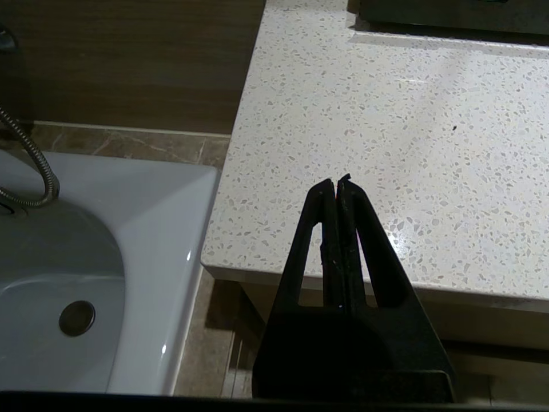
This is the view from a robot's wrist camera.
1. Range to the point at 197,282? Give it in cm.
approx. 52 centimetres
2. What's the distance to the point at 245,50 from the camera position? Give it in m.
approx. 0.48 metres
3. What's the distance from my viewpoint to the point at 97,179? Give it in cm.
approx. 59 centimetres
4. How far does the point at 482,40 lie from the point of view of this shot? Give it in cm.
approx. 35 centimetres
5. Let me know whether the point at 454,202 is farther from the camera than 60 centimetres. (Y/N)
N
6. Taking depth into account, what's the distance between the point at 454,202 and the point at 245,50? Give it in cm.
approx. 33 centimetres
